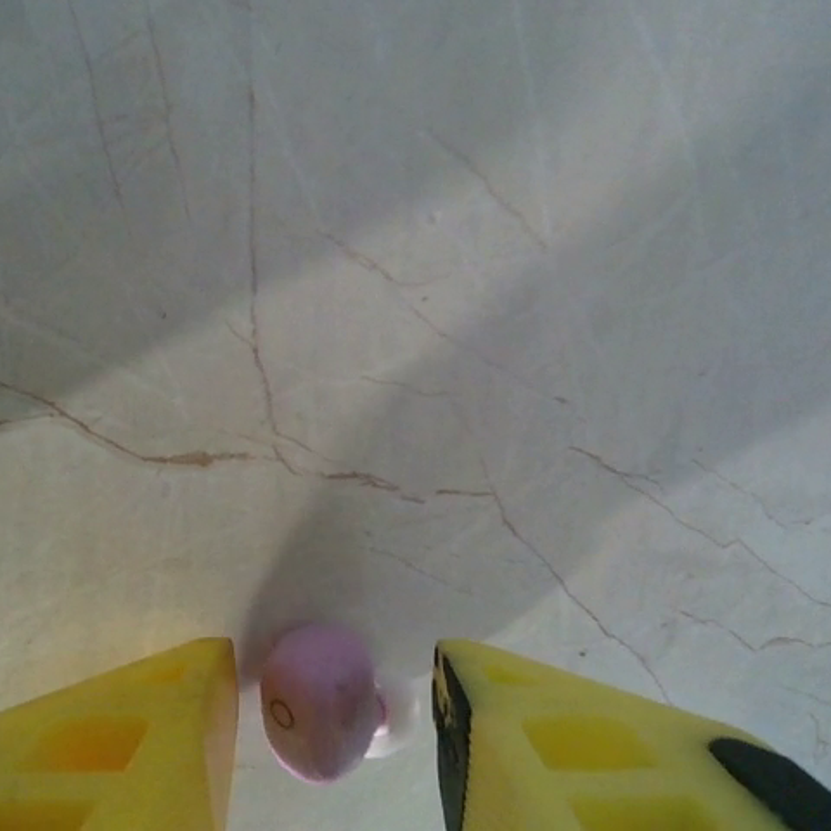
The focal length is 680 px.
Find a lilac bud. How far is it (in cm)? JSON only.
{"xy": [319, 702], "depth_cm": 9.0}
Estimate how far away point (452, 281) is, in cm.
8.8
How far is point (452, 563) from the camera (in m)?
0.10
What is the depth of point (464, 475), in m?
0.10
